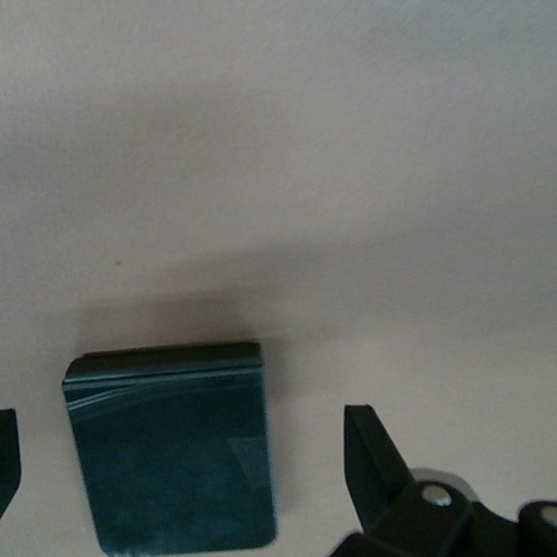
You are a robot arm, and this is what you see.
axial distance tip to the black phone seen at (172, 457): 3 centimeters
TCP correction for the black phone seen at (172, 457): left 1 centimeter; down 3 centimeters
